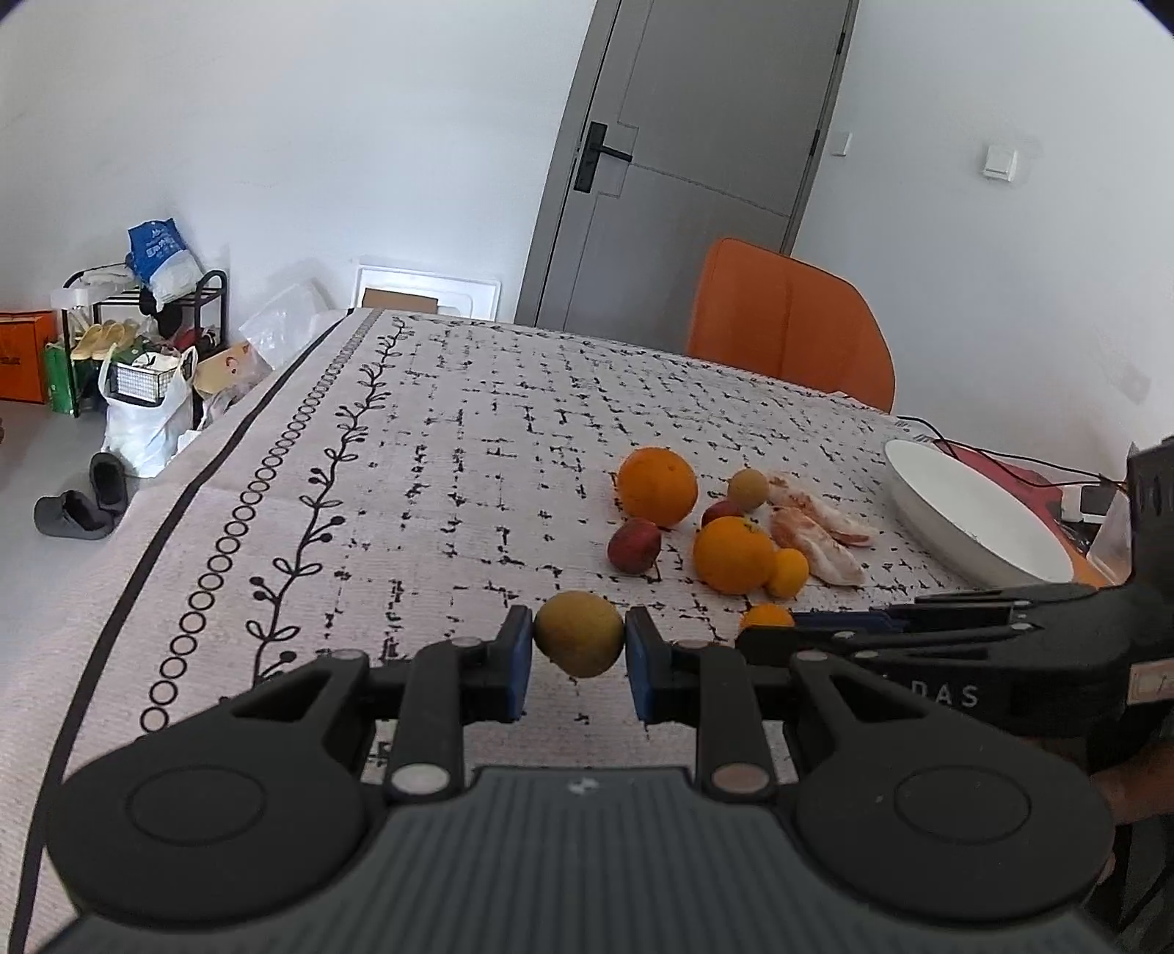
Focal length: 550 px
The yellow-green fruit seen at (577, 627) is fixed in place. Closer to the camera or farther from it: which way does the whole orange seen at (654, 481) have to go to reach it?
closer
Is the yellow-green fruit seen at (577, 627) more than 0.51 inches wide from edge to edge? Yes or no?
Yes.
Which way does the whole orange seen at (654, 481) have to go in the picture to reach the yellow-green fruit seen at (577, 627)? Up or down?
down
Would the brown fruit seen at (633, 548) turn out too wide for fingers spreading to 2 inches? Yes or no?
No.
Along the camera's axes, how far is it from the yellow-green fruit seen at (577, 627) to the brown fruit seen at (633, 548) in each of left/right, up/down and forward/back? Report lengths in inches. Positive means right and up and forward.
(0.9, 0.4, 4.0)
Measured from the camera, is the rough tan-brown round fruit seen at (748, 488) farther or closer than the yellow-green fruit seen at (577, 627)?
farther
